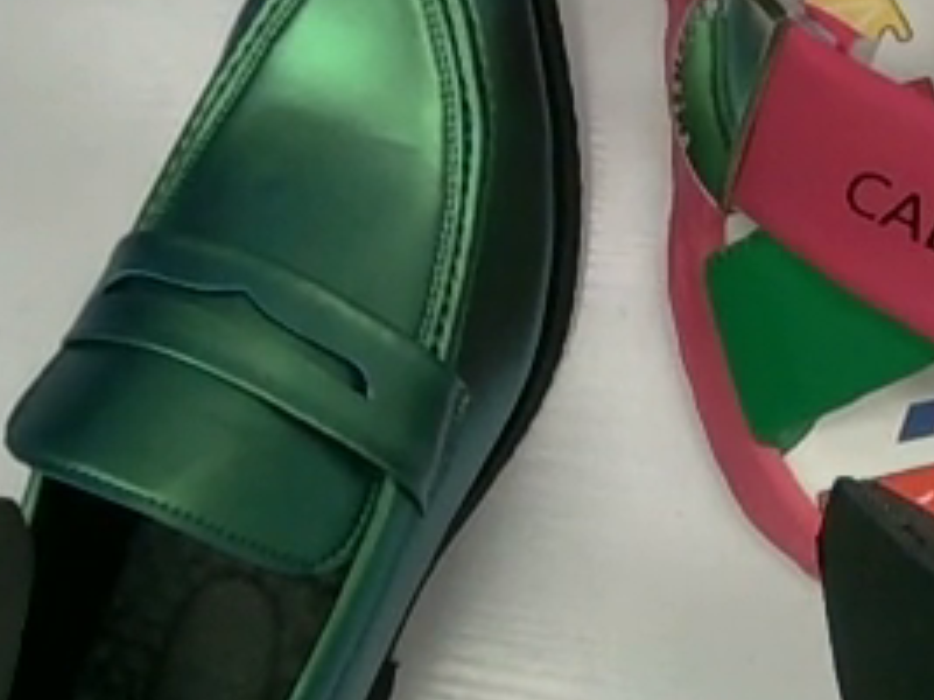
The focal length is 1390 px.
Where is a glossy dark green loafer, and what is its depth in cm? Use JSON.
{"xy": [295, 386], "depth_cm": 29.9}
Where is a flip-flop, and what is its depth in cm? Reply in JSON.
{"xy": [925, 232], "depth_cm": 26.4}
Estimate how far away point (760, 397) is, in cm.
31.5
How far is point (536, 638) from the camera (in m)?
0.366
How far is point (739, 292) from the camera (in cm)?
30.9
